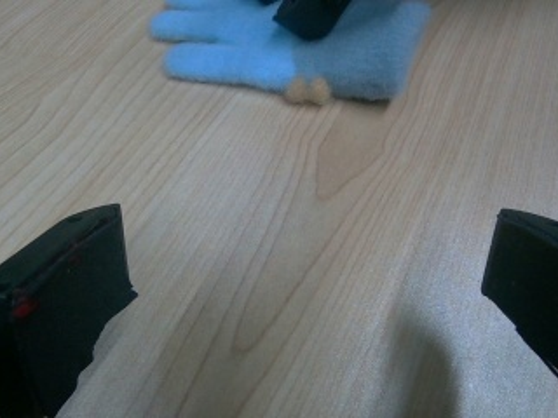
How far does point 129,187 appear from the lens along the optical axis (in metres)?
0.14

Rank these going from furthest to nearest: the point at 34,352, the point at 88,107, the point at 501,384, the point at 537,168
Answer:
the point at 88,107 → the point at 537,168 → the point at 501,384 → the point at 34,352

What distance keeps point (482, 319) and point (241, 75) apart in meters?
0.13

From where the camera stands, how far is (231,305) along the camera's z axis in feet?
0.38

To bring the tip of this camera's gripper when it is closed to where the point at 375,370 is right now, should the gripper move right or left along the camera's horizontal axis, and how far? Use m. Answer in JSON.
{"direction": "right", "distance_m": 0.020}

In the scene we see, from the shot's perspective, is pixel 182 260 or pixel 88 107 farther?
pixel 88 107

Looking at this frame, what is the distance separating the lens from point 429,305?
0.375 ft

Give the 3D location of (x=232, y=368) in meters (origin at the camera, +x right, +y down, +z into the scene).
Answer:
(-0.013, 0.044, 0.105)

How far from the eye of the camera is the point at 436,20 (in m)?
0.19

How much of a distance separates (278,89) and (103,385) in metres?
0.13

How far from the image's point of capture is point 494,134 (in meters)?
0.15

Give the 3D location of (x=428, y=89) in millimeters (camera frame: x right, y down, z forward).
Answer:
(64, -52, 165)

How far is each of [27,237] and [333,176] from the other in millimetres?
110

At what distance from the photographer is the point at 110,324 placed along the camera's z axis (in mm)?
111

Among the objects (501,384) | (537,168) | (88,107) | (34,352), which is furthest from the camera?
(88,107)

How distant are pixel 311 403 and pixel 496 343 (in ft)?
0.18

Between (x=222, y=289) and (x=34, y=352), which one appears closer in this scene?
(x=34, y=352)

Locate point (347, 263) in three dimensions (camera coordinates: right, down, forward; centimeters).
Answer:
(2.2, 1.8, 12.2)

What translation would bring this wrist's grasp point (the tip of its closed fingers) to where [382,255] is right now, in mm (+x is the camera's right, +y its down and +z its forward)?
(27, 7, 9)

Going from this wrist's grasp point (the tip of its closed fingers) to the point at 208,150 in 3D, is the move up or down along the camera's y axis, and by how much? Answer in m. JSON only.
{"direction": "up", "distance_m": 0.030}

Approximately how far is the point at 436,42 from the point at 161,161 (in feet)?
0.46

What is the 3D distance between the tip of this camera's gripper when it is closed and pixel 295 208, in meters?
0.02

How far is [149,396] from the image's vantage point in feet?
0.33

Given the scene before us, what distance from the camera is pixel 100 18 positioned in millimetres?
198

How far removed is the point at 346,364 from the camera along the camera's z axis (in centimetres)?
10.5

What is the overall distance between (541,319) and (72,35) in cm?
22.4

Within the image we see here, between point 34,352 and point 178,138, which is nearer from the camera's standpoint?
point 34,352
